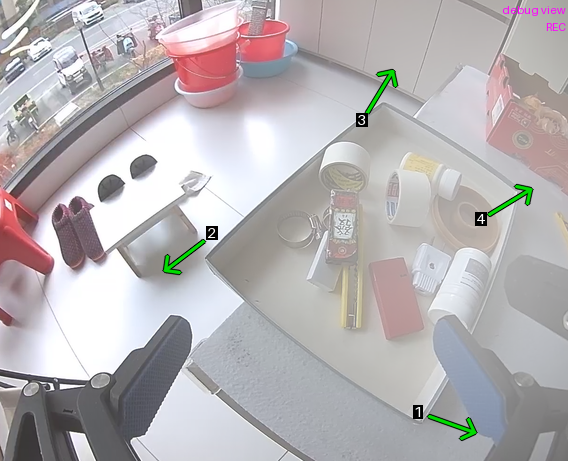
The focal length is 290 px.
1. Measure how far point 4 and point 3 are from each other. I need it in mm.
1122
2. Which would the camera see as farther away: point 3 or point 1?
point 3
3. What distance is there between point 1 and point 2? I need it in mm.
853
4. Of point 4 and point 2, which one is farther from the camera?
point 2
